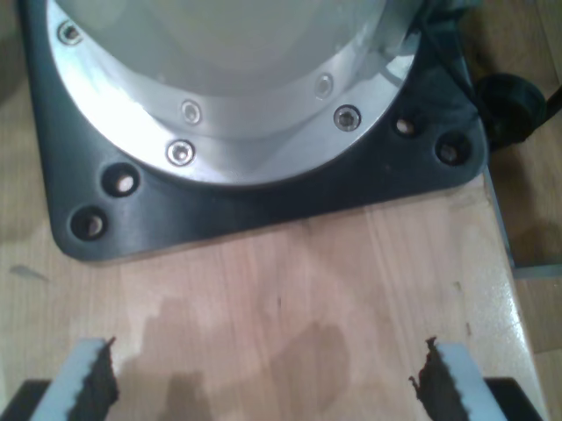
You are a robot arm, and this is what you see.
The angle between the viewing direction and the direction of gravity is 4°.
